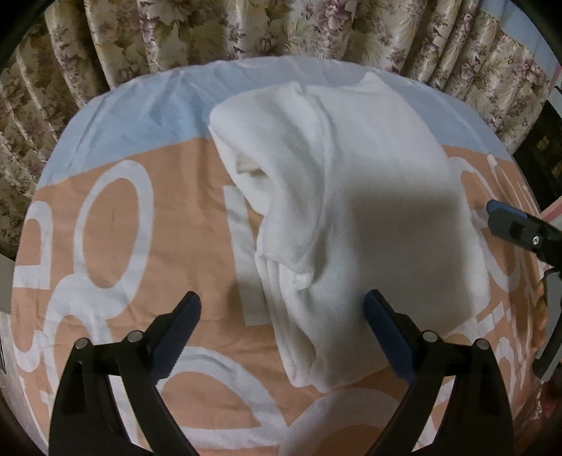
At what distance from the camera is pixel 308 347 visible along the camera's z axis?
11.2 cm

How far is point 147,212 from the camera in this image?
0.515ft

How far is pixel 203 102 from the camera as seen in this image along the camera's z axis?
22.5 centimetres

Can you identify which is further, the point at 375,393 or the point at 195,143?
the point at 195,143

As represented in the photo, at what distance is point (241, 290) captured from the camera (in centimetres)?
13.9

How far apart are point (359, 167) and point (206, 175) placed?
0.13 meters

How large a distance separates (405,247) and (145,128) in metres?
0.29

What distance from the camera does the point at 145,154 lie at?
0.603 ft

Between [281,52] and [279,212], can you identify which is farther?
[281,52]

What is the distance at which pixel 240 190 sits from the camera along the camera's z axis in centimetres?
17.1

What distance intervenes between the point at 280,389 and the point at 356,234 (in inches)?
4.26

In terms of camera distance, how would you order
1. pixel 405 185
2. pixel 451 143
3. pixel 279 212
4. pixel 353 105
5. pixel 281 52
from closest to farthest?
1. pixel 279 212
2. pixel 405 185
3. pixel 353 105
4. pixel 451 143
5. pixel 281 52

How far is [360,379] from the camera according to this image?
0.10 meters

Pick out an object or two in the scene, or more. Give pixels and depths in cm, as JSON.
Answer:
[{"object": "white garment", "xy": [351, 210], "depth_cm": 11.5}, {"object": "bed sheet", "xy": [116, 253], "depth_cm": 13.9}]

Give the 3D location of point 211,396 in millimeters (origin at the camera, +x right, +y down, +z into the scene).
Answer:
(-45, 107, 103)

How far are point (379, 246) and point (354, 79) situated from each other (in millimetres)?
329

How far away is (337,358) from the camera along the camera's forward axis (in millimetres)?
99

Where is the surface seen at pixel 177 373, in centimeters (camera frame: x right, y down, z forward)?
(-6.9, 9.5, 10.8)
